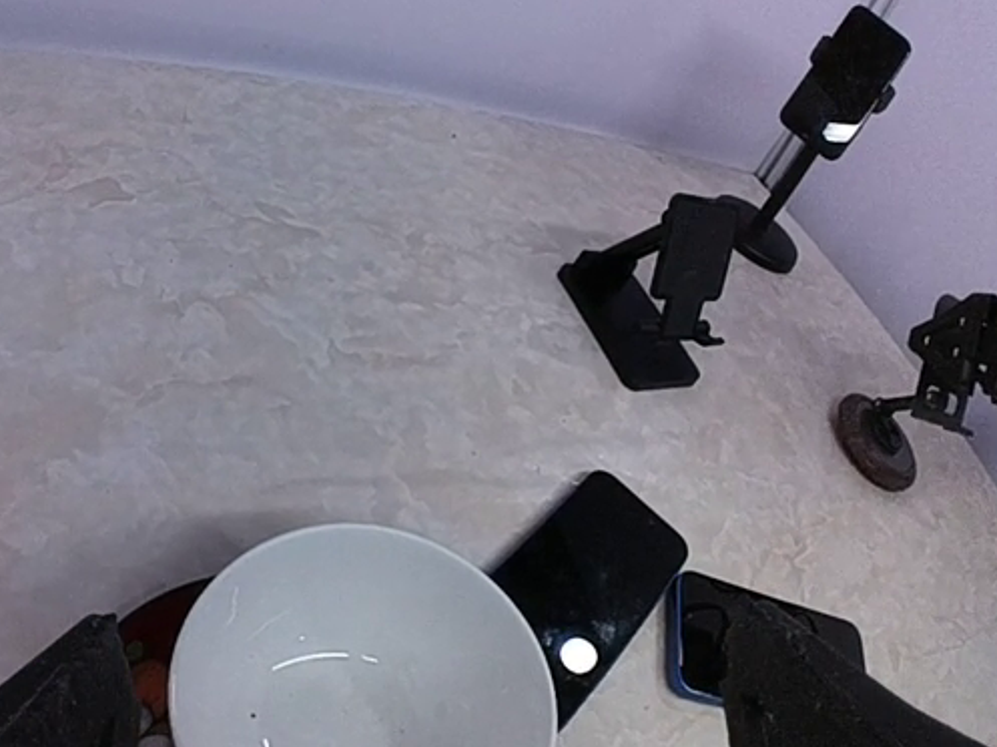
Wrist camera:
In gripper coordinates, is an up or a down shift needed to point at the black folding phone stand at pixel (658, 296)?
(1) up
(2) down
2

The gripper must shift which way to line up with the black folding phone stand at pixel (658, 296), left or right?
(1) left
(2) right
2

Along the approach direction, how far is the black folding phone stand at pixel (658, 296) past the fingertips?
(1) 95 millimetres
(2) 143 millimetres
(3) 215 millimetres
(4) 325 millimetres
4

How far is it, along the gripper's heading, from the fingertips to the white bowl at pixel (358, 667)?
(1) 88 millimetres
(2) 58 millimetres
1

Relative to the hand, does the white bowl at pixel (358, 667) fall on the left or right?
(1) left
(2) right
1

